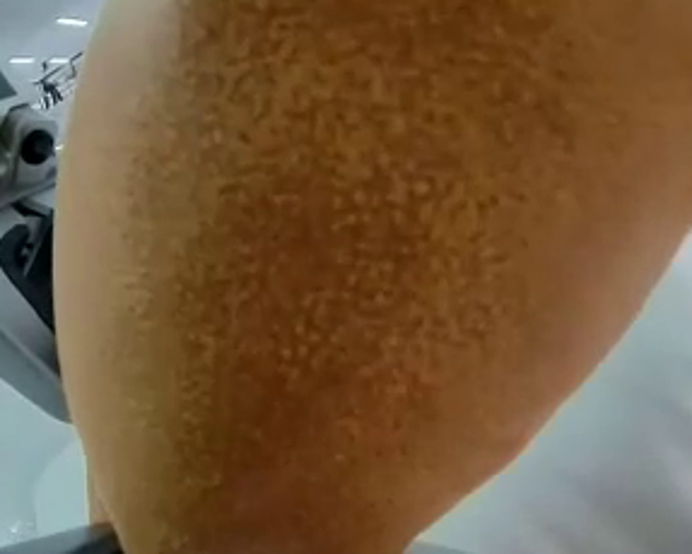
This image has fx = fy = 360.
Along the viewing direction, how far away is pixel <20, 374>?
9.8 centimetres
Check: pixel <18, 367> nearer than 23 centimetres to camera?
yes
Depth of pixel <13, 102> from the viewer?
11.4 centimetres
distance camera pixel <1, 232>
10.9 centimetres
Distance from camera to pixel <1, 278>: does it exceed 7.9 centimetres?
yes
